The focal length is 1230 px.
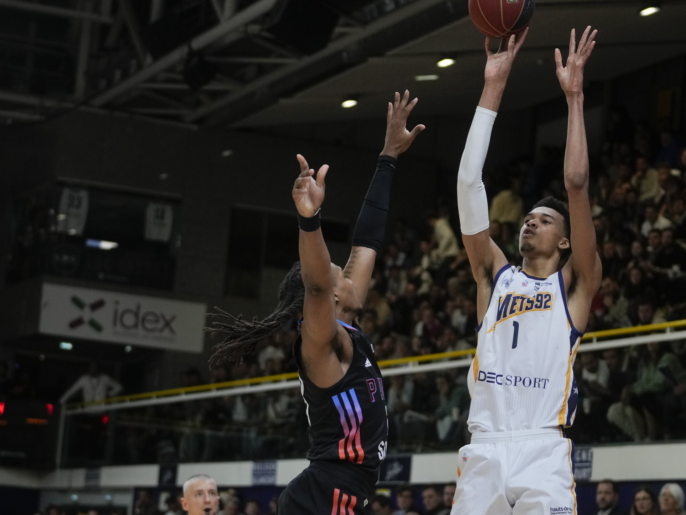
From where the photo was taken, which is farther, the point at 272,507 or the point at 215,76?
the point at 215,76

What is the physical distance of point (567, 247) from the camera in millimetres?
5023

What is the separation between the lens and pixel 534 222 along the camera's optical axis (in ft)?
16.4

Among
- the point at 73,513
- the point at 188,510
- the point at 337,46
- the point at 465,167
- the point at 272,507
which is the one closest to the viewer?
the point at 465,167

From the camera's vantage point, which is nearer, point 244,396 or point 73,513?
point 244,396

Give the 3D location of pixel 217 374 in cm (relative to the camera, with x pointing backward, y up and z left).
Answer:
(-1894, -181, 194)

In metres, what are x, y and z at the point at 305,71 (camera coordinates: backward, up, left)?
(-17.72, 2.69, 0.55)

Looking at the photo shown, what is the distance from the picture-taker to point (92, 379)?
66.8 feet

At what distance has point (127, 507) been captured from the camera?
17.5 metres

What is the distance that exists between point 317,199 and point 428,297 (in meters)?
12.0

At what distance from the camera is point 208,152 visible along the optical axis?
72.8ft

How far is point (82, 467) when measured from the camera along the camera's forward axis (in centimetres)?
1906

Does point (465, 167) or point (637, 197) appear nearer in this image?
point (465, 167)

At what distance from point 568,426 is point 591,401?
5.71 metres

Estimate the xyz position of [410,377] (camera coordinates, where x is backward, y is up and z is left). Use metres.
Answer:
(-12.28, -1.20, -0.68)

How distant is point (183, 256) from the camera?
21880 mm

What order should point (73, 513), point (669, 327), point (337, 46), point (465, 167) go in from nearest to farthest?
1. point (465, 167)
2. point (669, 327)
3. point (337, 46)
4. point (73, 513)

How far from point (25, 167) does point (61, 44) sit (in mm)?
2532

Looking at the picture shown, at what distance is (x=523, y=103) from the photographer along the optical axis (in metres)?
20.4

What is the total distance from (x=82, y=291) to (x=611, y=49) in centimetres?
977

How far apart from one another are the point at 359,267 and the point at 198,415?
10621 millimetres

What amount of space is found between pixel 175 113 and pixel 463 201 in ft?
55.2

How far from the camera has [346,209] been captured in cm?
2256
